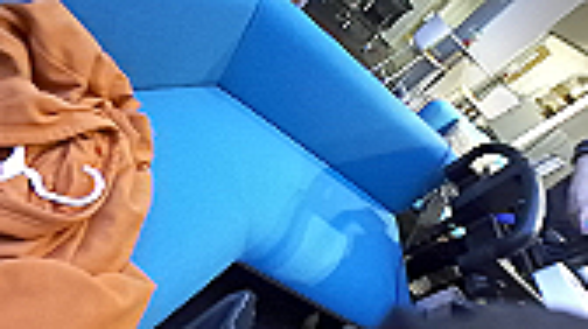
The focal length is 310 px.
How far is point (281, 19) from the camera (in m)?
0.817
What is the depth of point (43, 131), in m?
0.443
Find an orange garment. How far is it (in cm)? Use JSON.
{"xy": [75, 285], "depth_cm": 36.7}
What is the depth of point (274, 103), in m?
0.936
